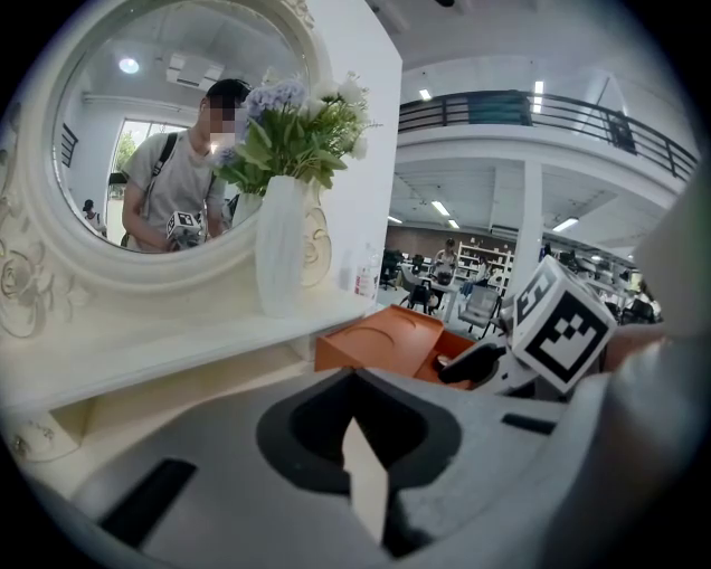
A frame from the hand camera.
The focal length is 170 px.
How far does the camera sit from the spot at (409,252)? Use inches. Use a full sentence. Measured from the camera, the spot at (409,252) is 191 in away.
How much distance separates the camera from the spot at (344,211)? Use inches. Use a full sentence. From where the picture was taken, the spot at (344,211) is about 18 in away.
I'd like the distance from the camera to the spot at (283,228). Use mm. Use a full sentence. From the lens, the spot at (283,228) is about 211 mm away.
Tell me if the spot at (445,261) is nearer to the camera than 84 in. no
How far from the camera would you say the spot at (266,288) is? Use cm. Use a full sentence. In camera coordinates, the spot at (266,288) has a depth of 23 cm.
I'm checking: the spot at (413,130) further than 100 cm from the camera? yes
